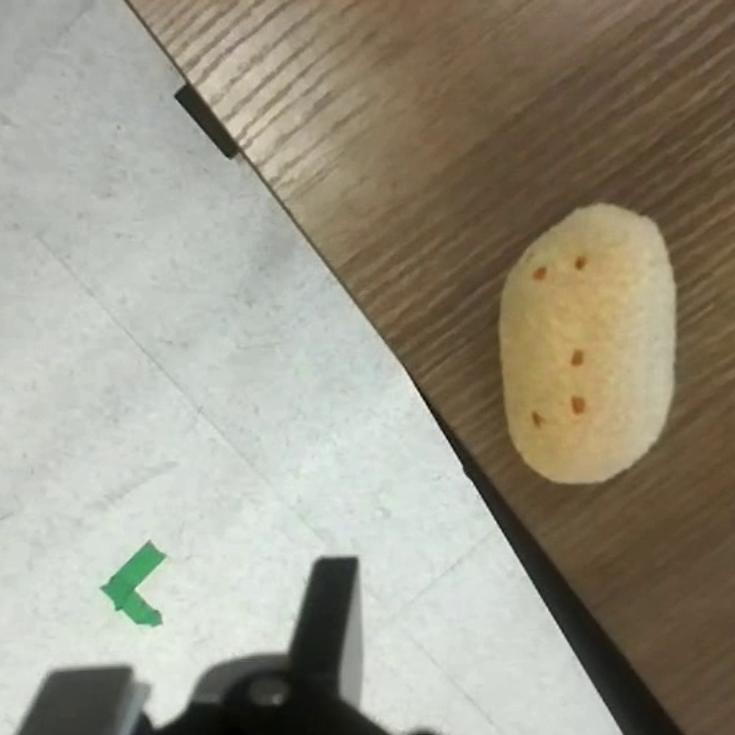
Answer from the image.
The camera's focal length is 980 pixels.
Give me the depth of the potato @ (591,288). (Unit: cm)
around 20.2 cm
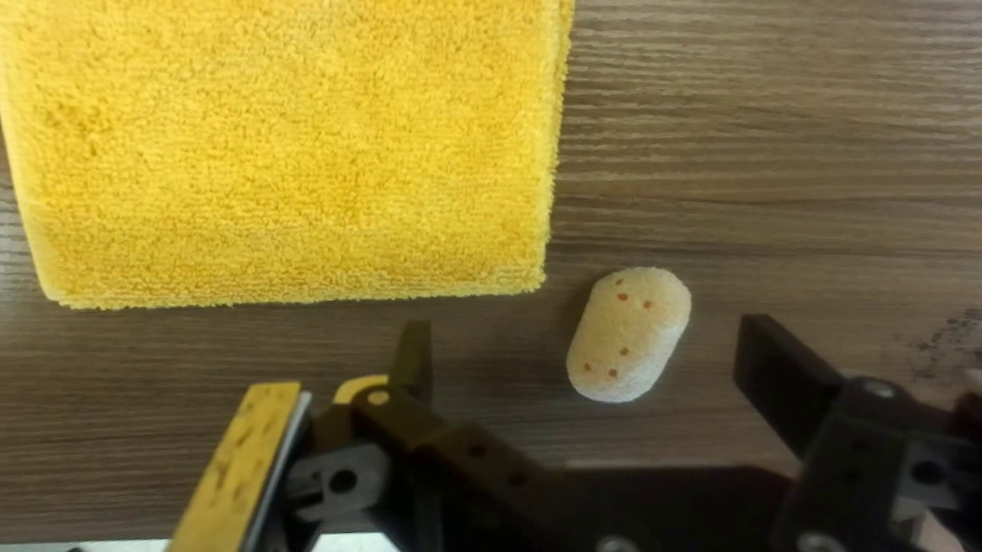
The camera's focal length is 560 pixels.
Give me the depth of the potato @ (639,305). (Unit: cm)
around 22.5 cm
